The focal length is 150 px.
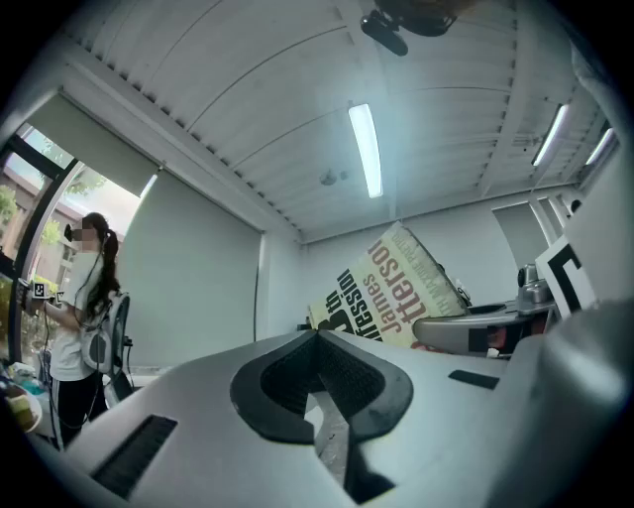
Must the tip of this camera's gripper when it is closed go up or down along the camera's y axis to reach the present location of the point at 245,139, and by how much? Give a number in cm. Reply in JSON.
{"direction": "up", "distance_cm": 138.6}

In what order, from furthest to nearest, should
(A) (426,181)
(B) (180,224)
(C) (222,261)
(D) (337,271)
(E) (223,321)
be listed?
(D) (337,271) → (A) (426,181) → (C) (222,261) → (E) (223,321) → (B) (180,224)

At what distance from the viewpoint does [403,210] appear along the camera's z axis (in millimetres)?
2584

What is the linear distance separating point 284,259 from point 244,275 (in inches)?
33.49

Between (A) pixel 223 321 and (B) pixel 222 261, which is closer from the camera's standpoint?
(A) pixel 223 321

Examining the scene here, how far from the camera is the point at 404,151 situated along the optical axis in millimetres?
1591

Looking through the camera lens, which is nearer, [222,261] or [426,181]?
[222,261]

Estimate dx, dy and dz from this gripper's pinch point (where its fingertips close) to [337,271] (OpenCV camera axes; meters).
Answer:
(0.407, 0.303, 2.877)

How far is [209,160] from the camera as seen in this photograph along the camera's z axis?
140.8 centimetres

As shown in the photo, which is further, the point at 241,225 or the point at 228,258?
the point at 241,225

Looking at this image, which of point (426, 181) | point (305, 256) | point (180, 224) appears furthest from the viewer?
point (305, 256)

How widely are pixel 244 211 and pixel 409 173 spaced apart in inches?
103.09

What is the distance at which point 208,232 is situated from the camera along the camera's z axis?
1624 mm

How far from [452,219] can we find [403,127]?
2061 millimetres

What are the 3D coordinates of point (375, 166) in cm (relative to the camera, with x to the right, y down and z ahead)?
(65.1, -96.7, 144.3)

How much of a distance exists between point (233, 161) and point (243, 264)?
1.45 meters

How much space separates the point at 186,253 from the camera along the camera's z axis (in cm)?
131.0

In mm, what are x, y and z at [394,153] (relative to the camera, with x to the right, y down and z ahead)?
(1041, -1345, 1638)

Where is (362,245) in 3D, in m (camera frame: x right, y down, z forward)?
(0.924, -0.169, 2.967)

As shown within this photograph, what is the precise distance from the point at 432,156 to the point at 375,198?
1146 mm

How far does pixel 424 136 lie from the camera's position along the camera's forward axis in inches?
53.05

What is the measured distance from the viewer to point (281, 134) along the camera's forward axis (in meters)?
1.40

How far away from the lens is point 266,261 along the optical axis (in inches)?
92.24

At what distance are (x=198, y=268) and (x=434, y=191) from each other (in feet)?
12.50

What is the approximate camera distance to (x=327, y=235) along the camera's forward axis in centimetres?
319.8

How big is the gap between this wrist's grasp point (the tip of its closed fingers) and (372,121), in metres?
1.55

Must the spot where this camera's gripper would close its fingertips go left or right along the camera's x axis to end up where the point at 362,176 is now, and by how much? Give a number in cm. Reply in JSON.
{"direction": "right", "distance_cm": 66.4}
